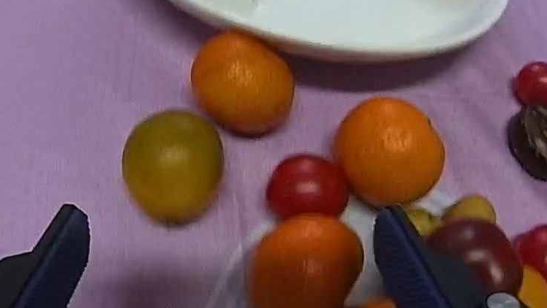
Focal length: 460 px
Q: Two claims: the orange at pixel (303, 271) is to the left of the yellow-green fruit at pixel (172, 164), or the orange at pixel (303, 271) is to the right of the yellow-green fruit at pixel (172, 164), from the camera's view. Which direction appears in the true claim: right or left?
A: right
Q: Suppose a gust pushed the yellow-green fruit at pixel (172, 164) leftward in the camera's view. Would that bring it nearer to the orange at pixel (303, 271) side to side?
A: no
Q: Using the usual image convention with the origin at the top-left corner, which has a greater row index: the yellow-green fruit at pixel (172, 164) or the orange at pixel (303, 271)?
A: the orange
